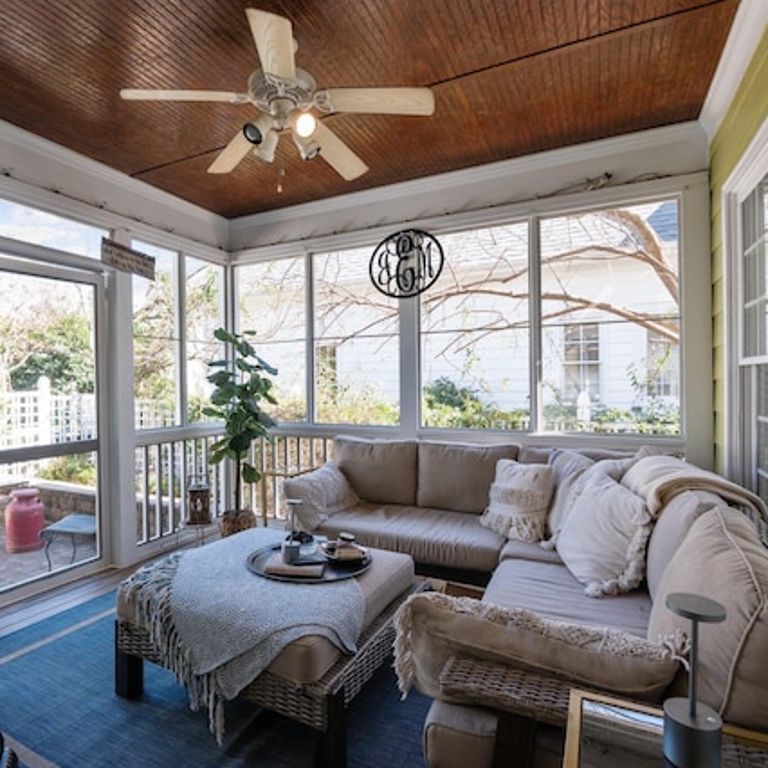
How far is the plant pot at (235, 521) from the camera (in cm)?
398.4
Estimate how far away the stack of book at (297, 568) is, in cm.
216.9
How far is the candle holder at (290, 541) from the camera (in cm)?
229.5
